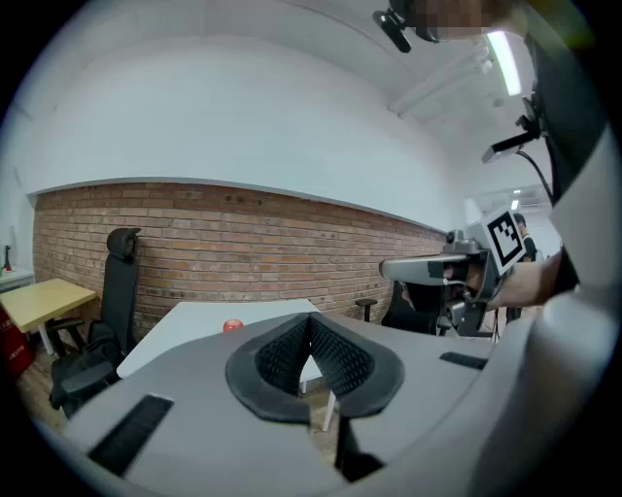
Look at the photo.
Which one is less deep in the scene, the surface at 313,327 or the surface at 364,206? The surface at 313,327.
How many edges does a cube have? Twelve
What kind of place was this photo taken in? It was taken indoors, in a room like an office or workshop.
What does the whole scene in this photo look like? A fisheye view shows a gripper with dark textured fingers in front of a white table with a small round red object on it. Behind the table is a brick wall with a white wall above it, and a black office chair stands beside a yellow-topped table on the left. On the right, part of a person and another device with a black-and-white square marker can be seen.
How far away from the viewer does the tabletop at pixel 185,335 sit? 40.7 cm.
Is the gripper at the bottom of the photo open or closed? Closed at the tips
